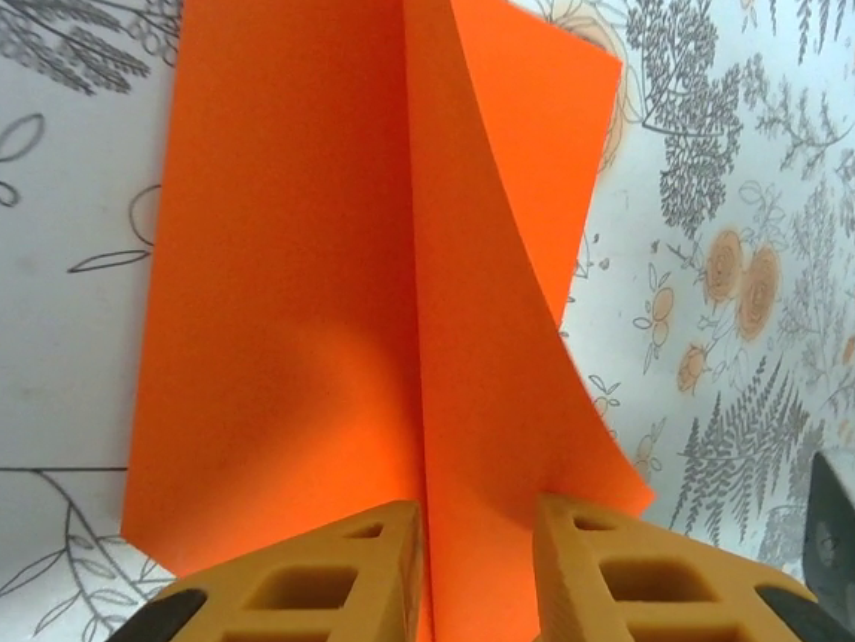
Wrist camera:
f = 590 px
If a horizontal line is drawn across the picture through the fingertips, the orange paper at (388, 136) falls above it.
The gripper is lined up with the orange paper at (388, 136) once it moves 16 mm left and 54 mm up.
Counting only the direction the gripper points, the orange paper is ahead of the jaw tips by 39 mm.
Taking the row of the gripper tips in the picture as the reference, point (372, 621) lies below it.
